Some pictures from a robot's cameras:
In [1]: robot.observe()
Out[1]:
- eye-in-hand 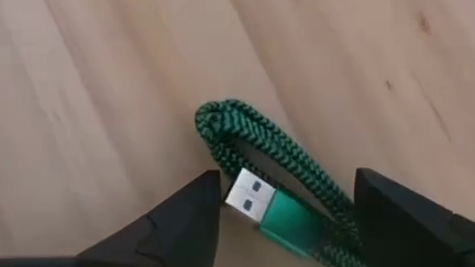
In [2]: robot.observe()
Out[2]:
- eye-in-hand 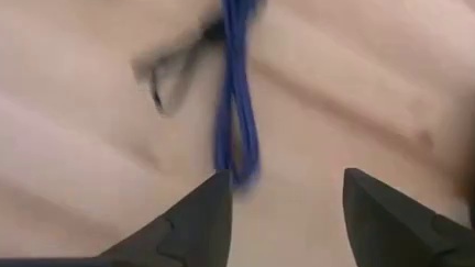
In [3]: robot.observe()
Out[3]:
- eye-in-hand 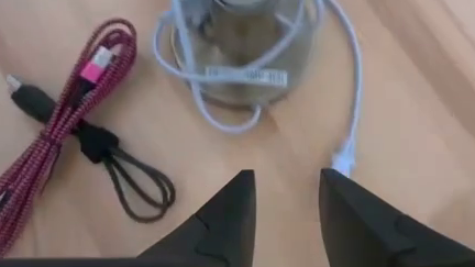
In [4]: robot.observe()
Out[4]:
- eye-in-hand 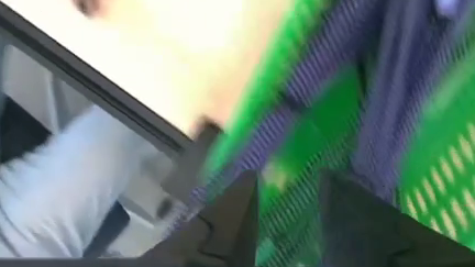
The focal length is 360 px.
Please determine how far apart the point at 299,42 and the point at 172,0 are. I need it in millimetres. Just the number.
94
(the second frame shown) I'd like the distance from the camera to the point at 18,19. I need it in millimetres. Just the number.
226
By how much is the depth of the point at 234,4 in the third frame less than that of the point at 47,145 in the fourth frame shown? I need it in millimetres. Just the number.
467
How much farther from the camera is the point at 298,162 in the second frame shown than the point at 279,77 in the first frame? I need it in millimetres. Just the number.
119
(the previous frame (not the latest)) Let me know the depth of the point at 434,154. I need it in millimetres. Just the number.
244
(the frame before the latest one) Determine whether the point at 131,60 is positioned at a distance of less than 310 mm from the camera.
Yep.
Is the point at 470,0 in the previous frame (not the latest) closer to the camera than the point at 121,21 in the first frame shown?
Nope.
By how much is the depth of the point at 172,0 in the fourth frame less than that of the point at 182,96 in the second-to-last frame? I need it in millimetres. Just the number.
53
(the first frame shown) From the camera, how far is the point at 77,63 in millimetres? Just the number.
122
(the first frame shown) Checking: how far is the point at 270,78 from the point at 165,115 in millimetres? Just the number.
40
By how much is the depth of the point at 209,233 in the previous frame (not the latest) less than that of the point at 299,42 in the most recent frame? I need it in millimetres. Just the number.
69
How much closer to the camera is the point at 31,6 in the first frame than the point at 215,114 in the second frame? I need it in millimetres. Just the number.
119
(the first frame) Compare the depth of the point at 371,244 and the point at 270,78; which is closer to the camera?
point at 371,244
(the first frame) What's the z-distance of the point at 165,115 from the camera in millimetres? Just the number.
124
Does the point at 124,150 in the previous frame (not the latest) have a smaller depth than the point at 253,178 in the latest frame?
Nope.
